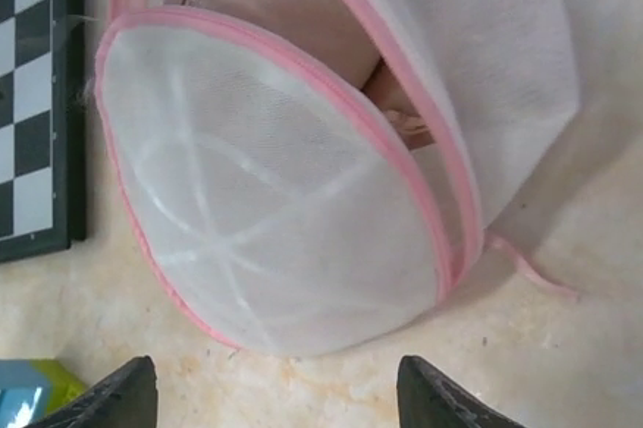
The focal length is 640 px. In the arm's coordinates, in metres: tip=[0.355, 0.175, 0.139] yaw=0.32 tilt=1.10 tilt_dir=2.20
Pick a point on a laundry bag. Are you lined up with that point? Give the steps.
Laundry bag: pixel (338, 87)
Going straight down, the gripper lands at: (443, 373)
Offset right in the image ≈ 0.007 m, ignoring height (the point only appears left of the landing spot because of the viewpoint)
Offset up in the image ≈ 0.077 m
Image right, in the arm's axes = (cos(yaw), sin(yaw)) = (cos(0.32), sin(0.32)) = (0.949, 0.315)
Image up, in the arm's axes = (-sin(yaw), cos(yaw)) = (-0.315, 0.949)
Move = offset right × image right + offset up × image up = 0.007 × (0.949, 0.315) + 0.077 × (-0.315, 0.949) = (-0.018, 0.075) m
Goal = tip + move = (0.355, 0.175) + (-0.018, 0.075) = (0.337, 0.250) m
Length of the move = √((-0.018)² + 0.075²) = 0.077 m
Lined up (within 0.02 m)? 0.077 ≥ 0.02, so no
